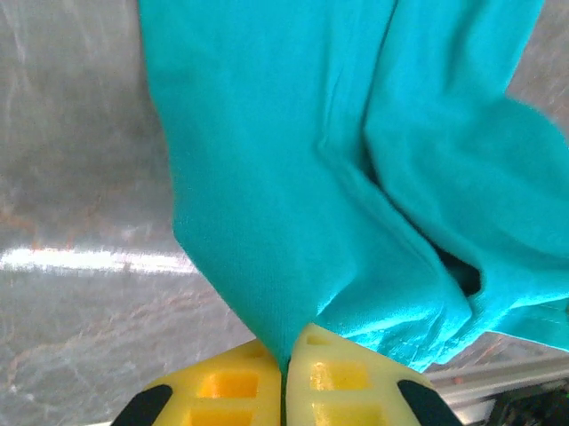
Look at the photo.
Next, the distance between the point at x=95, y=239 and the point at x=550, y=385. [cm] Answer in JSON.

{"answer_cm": 48.4}

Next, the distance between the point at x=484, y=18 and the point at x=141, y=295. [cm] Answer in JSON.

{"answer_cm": 23.6}

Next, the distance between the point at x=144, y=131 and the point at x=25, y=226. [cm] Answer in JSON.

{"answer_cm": 5.6}

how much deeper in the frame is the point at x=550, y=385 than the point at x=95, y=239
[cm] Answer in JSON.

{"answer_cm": 24.5}

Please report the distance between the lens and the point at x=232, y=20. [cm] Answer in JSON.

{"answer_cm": 14.0}

